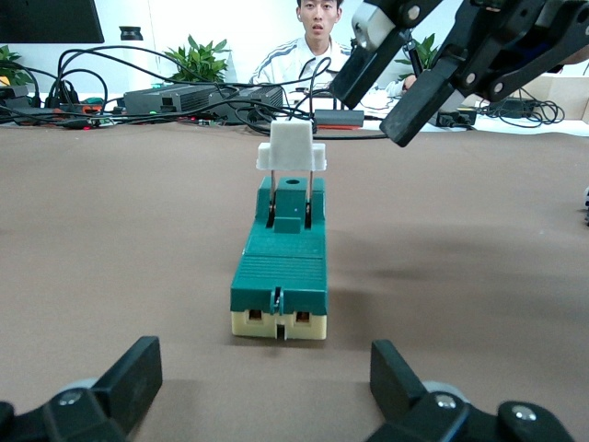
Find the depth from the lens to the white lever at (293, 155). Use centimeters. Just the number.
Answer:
19.9
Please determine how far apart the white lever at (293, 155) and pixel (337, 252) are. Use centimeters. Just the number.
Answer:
7.7
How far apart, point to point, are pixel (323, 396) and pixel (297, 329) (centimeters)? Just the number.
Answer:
3.3
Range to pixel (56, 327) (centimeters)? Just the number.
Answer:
17.4
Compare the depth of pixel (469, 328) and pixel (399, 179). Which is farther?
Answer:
pixel (399, 179)
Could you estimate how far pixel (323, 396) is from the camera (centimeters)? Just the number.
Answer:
13.9
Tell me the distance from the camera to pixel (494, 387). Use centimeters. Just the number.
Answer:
14.3
